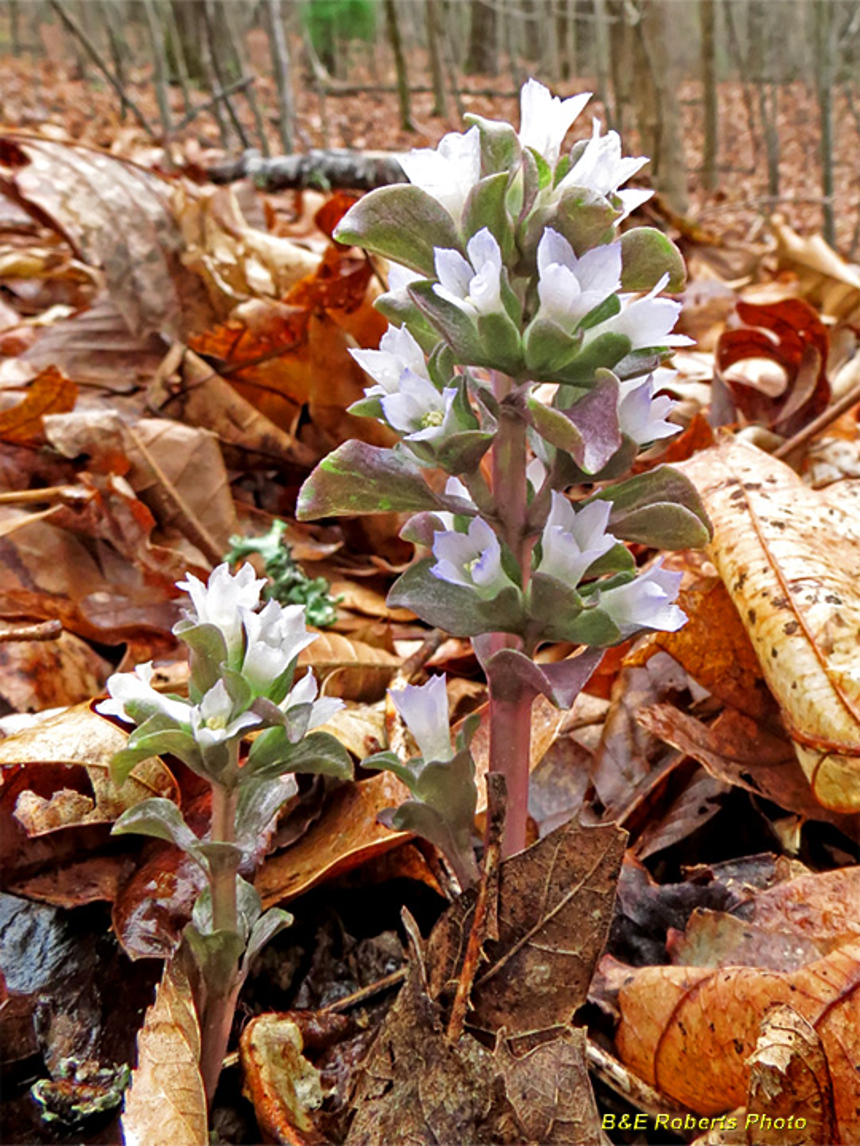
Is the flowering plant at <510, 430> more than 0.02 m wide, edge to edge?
yes
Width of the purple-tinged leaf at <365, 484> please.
0.009 m
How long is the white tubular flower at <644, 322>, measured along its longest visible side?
0.011 m
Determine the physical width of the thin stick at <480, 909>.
0.002 m
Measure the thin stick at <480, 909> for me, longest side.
0.035 m
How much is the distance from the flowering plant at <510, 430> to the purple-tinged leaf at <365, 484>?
0.020 m
